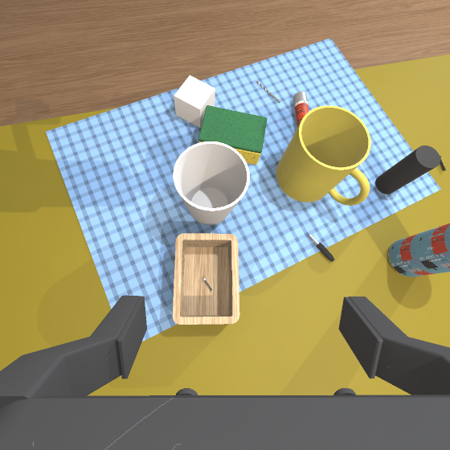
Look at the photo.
Operator: Which direction and how far sideways to align the fingertips with the block at pixel (194, 100)?
Robot: Left 4.7 cm.
Operator: Is the mug at pixel (332, 148) located on the left relative to the gripper in this image? Return a boolean.
Robot: False
Operator: Is the plug at pixel (322, 249) still farther away than 10 cm along the line the tool tip is pointing? Return a boolean.
Robot: True
Operator: to point at the cup at pixel (210, 180) how must the gripper move in left right and up down
Robot: Left 2.4 cm, up 1.7 cm.
Operator: Would a move to the left bring the gripper in line with the cylinder at pixel (408, 169)? Return a boolean.
Robot: False
